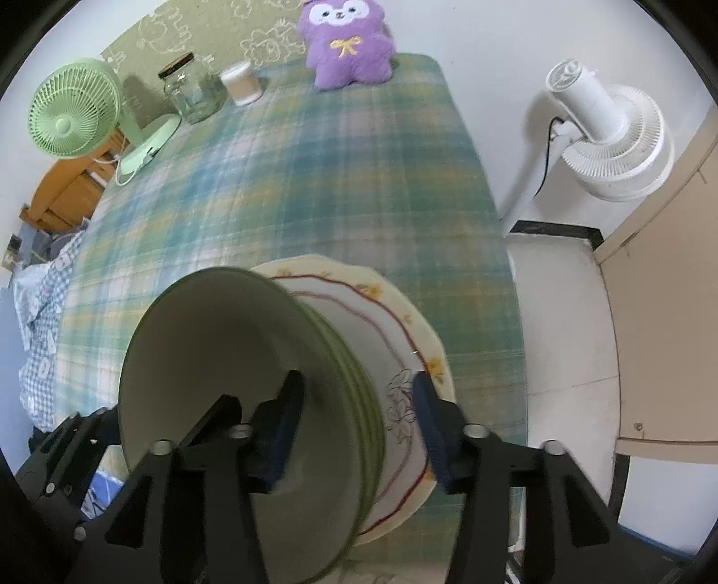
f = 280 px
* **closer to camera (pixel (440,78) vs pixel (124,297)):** pixel (124,297)
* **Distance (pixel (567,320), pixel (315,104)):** 108 cm
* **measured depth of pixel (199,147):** 33 cm
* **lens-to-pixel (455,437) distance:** 7 cm
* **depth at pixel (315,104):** 32 cm
